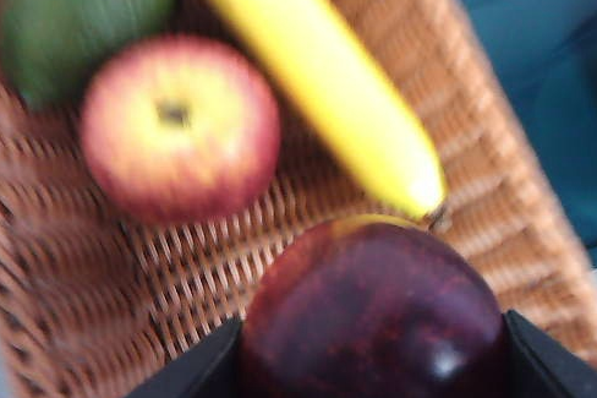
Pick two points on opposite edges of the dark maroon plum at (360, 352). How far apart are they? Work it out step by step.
Actual size ≈ 5.1 cm
Opposite edges: (239, 352), (505, 352)
Apparent size = 505 - 239 = 266 px
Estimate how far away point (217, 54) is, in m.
0.199
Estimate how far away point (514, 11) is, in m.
0.299
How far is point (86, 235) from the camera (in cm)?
22.1
